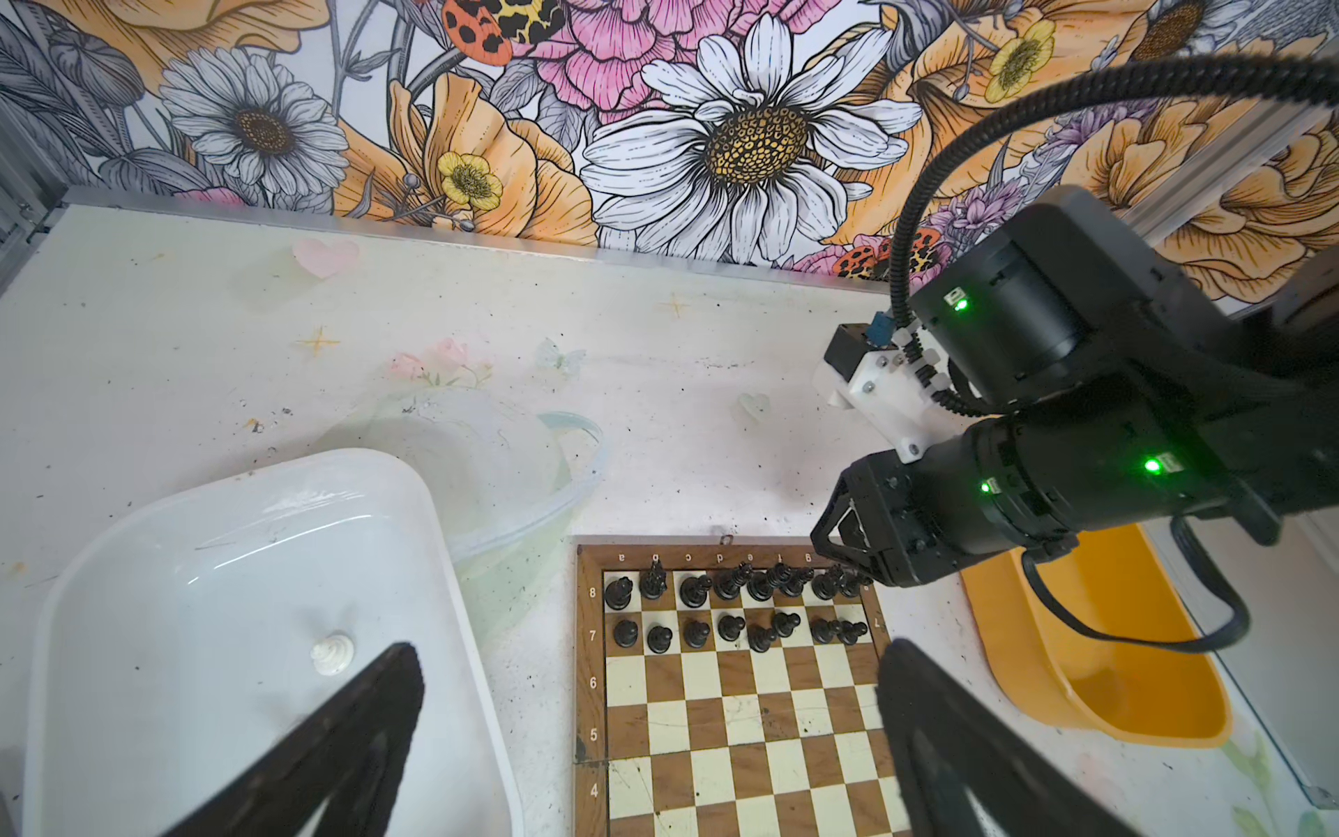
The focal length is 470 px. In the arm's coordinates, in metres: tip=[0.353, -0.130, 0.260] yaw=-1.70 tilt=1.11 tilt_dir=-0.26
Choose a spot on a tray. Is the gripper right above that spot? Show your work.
Tray: at (217, 579)
Spot straight below the gripper: (548, 739)
Offset right in the image ≈ -0.203 m
Offset up in the image ≈ 0.074 m
Image right, in the arm's axes = (cos(yaw), sin(yaw)) = (cos(-1.70), sin(-1.70)) = (-0.129, -0.992)
Image up, in the arm's axes = (-sin(yaw), cos(yaw)) = (0.992, -0.129)
Move = offset right × image right + offset up × image up = -0.203 × (-0.129, -0.992) + 0.074 × (0.992, -0.129) = (0.100, 0.192) m
Target = tip + move = (0.353, -0.130) + (0.100, 0.192) = (0.453, 0.062) m
Distance to move = √(0.100² + 0.192²) = 0.216 m
Lined up (within 0.02 m)? 0.216 ≥ 0.02, so no
